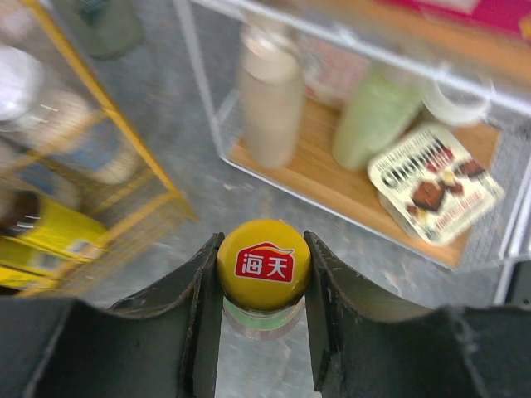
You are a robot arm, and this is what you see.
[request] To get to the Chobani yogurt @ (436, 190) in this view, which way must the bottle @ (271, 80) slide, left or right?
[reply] right
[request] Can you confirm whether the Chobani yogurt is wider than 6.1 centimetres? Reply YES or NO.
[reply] YES
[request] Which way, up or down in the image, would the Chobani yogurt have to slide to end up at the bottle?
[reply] up
